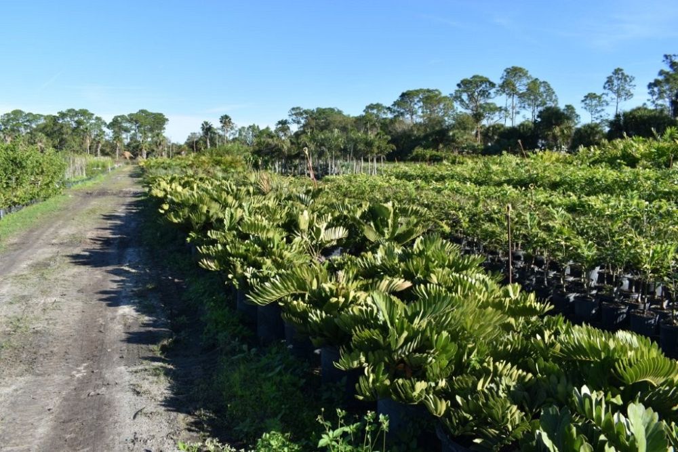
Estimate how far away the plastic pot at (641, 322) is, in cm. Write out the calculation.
Edge pixels: (628, 323), (657, 323)
Physical size ≈ 30.2 cm
Size in the image = 657 - 628 = 29 px
Focal length ≈ 510 px
Distance = focal length * physical size / size in the image = 510 * 30.2 / 29 = 531.1 cm
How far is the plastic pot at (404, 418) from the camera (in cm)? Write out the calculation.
Edge pixels: (376, 411), (425, 411)
Physical size ≈ 29.5 cm
Size in the image = 425 - 376 = 49 px
Distance = focal length * physical size / size in the image = 510 * 29.5 / 49 = 307.0 cm
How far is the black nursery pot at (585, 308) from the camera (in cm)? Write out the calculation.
Edge pixels: (585, 295), (585, 321)
Physical size ≈ 30.0 cm
Size in the image = 321 - 295 = 26 px
Distance = focal length * physical size / size in the image = 510 * 30.0 / 26 = 588.5 cm
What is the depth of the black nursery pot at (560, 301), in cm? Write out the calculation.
Edge pixels: (562, 291), (562, 314)
Physical size ≈ 27.7 cm
Size in the image = 314 - 291 = 23 px
Distance = focal length * physical size / size in the image = 510 * 27.7 / 23 = 614.2 cm
